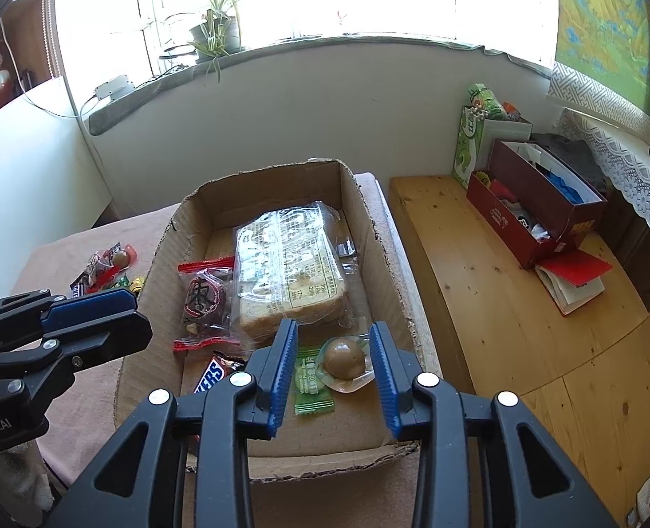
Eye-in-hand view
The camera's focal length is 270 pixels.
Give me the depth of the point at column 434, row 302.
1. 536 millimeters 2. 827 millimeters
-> 1
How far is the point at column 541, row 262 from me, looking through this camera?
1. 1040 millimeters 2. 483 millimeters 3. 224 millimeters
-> 2
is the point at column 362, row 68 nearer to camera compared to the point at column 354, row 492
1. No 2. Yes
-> 1
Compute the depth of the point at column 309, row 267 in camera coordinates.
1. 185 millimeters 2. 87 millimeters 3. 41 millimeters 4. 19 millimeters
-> 1
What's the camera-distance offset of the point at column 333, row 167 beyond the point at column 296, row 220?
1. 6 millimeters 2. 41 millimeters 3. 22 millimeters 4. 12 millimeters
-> 2
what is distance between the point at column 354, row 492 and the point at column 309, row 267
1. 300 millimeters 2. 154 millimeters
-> 2
